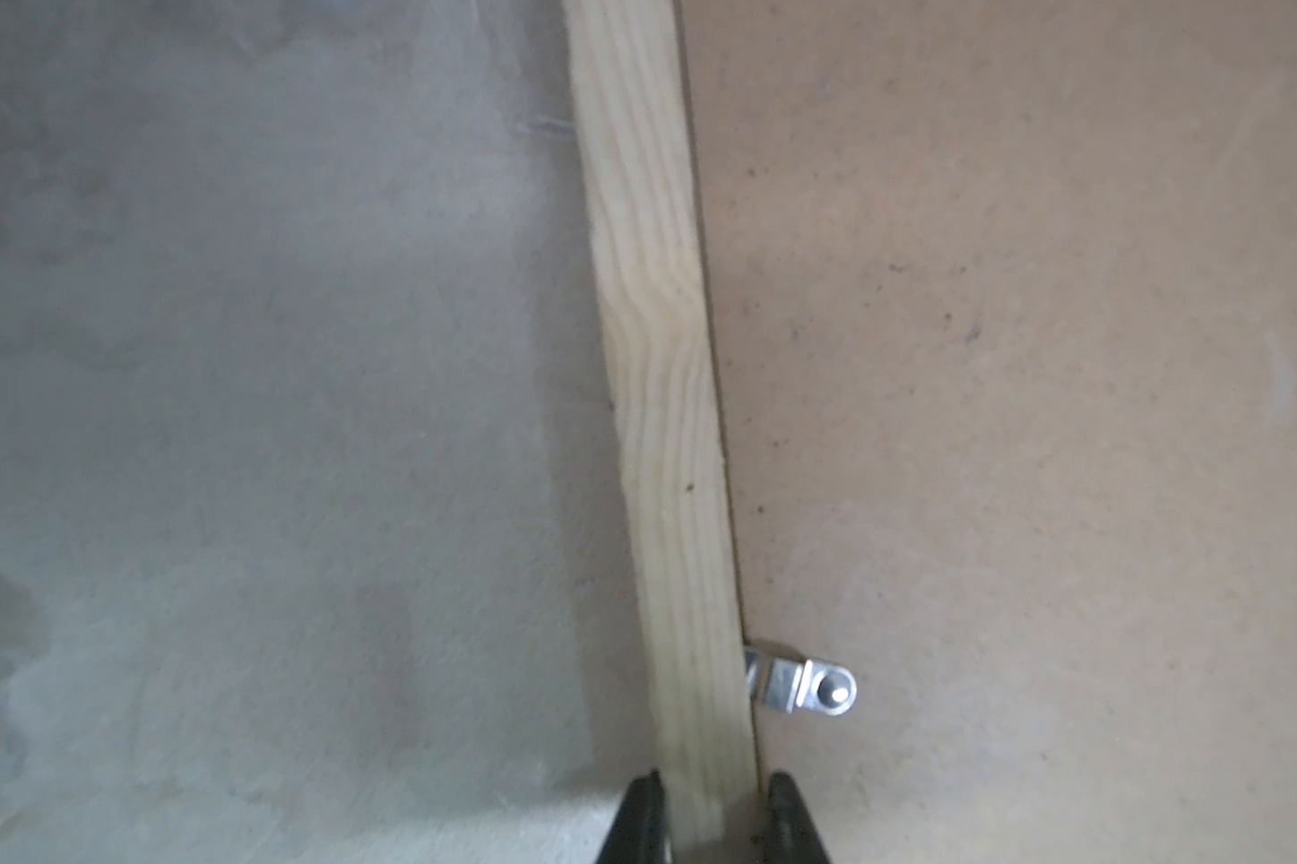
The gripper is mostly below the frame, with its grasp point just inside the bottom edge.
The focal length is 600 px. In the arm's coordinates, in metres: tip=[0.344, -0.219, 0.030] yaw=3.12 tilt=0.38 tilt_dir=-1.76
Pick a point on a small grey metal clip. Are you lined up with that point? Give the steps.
Small grey metal clip: at (819, 687)
Going straight down, the gripper lands at: (707, 815)
Offset right in the image: about 0.021 m
Offset up in the image: about 0.012 m
Image right, in the arm's axes = (cos(yaw), sin(yaw)) = (cos(3.12), sin(3.12)) = (-1.000, 0.022)
Image up, in the arm's axes = (-sin(yaw), cos(yaw)) = (-0.022, -1.000)
Move = offset right * image right + offset up * image up = 0.021 * (-1.000, 0.022) + 0.012 * (-0.022, -1.000) = (-0.021, -0.012) m
Goal = tip + move = (0.344, -0.219) + (-0.021, -0.012) = (0.323, -0.231) m
Distance to move = sqrt((-0.021)^2 + (-0.012)^2) = 0.024 m
Lined up (within 0.02 m)? 0.024 >= 0.02, so no
